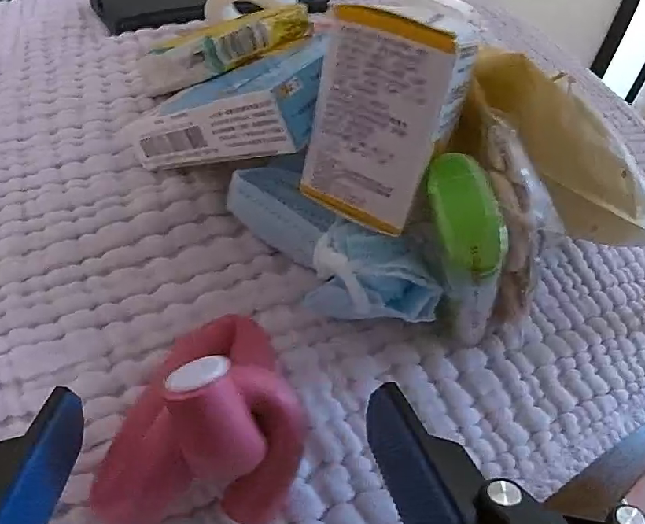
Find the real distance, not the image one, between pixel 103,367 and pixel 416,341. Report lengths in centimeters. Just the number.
10.4

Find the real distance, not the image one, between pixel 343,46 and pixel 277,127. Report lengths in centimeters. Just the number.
3.2

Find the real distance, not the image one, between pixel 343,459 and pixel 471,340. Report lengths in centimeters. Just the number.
6.2

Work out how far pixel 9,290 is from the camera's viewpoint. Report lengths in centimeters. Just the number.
13.7

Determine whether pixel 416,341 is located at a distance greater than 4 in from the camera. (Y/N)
Y

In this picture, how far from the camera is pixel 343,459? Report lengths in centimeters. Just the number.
13.6

